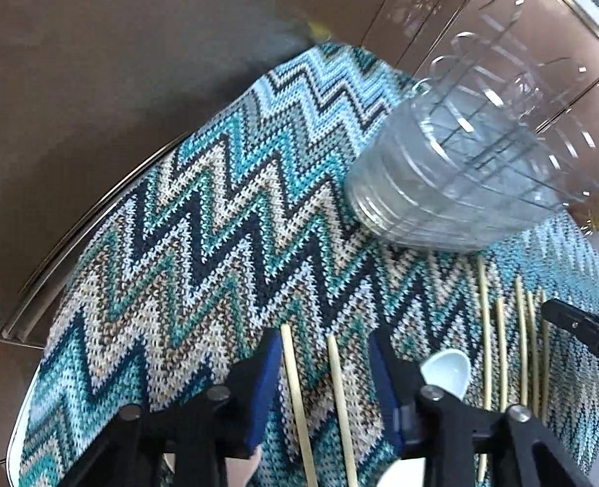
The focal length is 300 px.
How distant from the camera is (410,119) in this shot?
0.131 m

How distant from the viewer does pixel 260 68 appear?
0.254m

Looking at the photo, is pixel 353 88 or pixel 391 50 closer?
pixel 353 88

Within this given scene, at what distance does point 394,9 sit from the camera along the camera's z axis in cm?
34.5

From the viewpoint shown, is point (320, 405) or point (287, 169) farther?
point (287, 169)

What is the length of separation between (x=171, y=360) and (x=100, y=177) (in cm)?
14.3

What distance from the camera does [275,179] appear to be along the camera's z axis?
7.95 inches

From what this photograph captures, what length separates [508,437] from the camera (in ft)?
0.166

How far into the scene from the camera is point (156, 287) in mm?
157

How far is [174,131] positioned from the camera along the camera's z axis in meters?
0.228

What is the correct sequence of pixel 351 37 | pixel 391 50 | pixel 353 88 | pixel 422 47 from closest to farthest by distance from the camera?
pixel 353 88, pixel 351 37, pixel 391 50, pixel 422 47

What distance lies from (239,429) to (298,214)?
0.148m

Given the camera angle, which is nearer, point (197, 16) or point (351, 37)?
point (197, 16)

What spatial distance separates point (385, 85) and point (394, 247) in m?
0.185

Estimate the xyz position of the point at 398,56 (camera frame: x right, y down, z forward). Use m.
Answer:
(0.217, -0.439, 0.571)

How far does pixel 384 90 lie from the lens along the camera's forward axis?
0.274 metres

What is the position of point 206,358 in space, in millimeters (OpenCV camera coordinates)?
(-52, 62, 150)

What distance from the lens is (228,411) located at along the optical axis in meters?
0.073

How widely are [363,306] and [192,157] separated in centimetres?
15.1

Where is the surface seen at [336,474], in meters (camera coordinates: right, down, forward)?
(0.019, 0.136, 0.139)

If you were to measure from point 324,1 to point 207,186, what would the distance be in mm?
221

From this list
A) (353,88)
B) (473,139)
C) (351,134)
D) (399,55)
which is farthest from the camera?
(399,55)

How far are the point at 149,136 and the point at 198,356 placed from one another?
16.6 cm
